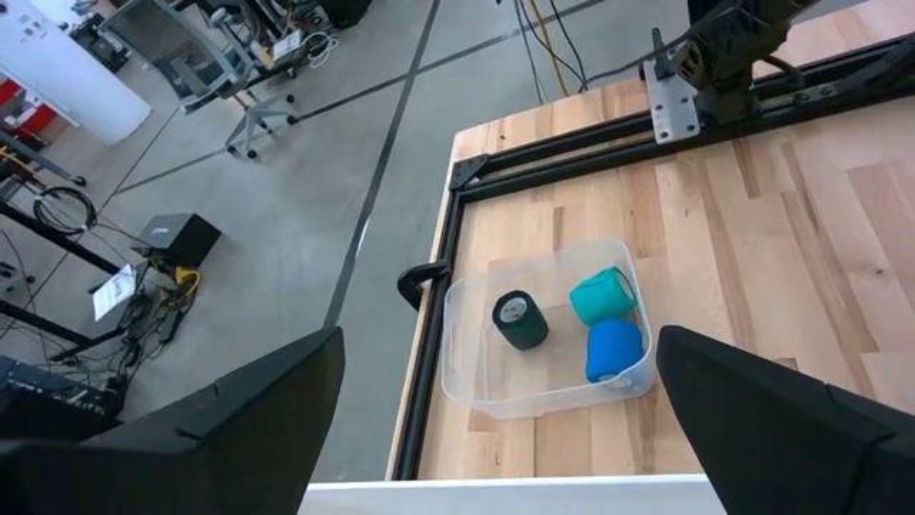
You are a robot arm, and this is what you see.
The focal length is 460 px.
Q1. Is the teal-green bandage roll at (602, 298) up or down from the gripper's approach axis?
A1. Down

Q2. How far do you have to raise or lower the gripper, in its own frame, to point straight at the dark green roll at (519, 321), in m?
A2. Down 0.161 meters

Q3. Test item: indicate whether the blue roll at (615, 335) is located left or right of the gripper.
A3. Right

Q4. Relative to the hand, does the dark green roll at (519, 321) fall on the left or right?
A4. Right

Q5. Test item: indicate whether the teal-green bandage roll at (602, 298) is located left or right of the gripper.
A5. Right

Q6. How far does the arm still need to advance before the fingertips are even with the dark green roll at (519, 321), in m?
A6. 0.324 meters

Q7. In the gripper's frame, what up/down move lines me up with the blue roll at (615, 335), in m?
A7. Down 0.156 meters

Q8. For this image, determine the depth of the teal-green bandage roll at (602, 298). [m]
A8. 0.453 meters

